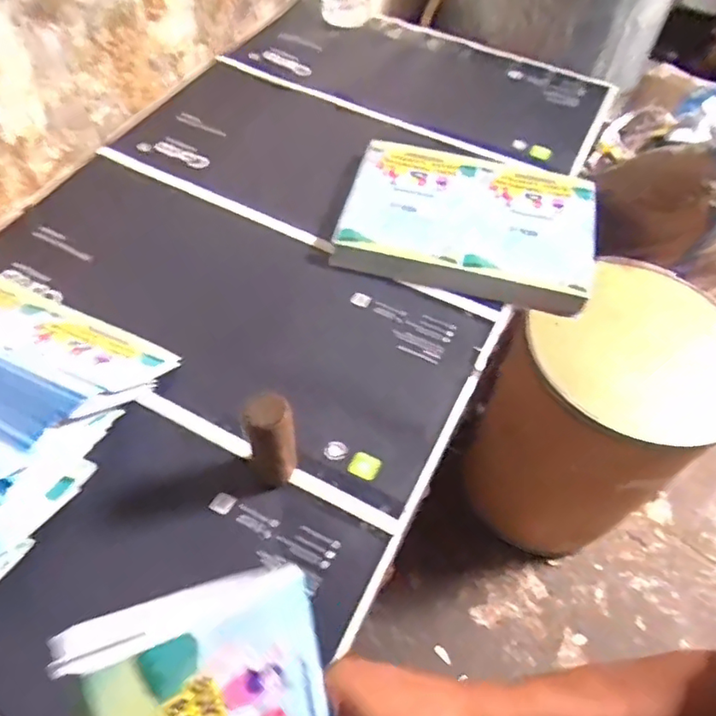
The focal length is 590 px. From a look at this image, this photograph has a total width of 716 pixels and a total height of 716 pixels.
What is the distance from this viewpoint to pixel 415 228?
774 millimetres

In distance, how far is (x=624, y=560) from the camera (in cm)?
128.6

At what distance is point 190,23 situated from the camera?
92.7 cm

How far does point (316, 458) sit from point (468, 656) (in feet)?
2.77

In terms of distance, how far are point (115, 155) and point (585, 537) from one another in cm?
103.8

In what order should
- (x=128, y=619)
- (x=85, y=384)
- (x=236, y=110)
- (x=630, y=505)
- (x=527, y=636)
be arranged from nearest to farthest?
(x=128, y=619), (x=85, y=384), (x=236, y=110), (x=630, y=505), (x=527, y=636)

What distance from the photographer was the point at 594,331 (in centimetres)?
111.5

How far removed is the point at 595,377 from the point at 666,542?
1.529 ft

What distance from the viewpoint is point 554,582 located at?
1.27 m

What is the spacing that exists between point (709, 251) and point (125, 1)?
105.0 centimetres

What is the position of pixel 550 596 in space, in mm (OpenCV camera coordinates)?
(412, 511, 1252)

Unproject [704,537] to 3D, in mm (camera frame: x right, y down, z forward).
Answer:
(796, 411, 1344)

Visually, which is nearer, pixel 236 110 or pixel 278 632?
pixel 278 632

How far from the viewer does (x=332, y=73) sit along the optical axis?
3.561 feet

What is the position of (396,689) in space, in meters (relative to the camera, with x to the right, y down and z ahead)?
(0.021, 0.186, 0.330)

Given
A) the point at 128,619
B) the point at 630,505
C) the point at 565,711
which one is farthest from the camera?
the point at 630,505

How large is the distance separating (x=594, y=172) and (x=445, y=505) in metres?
0.77

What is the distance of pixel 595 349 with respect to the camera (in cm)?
113.3

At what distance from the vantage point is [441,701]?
0.33m

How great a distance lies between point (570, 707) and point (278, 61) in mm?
981

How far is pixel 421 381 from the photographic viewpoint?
65.5cm

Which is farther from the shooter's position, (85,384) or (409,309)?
(409,309)

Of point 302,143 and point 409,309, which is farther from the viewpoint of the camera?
point 302,143
